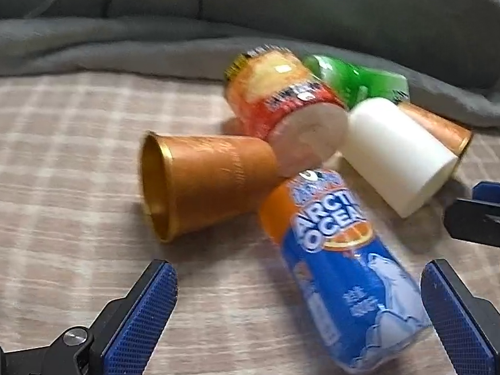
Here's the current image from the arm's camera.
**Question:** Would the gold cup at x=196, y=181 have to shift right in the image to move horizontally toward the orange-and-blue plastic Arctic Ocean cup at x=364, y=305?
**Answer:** Yes

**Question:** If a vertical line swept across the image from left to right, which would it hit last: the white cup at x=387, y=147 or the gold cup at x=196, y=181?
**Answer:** The white cup

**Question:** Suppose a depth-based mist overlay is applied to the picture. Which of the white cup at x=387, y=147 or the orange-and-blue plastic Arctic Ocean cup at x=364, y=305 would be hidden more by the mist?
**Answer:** The white cup

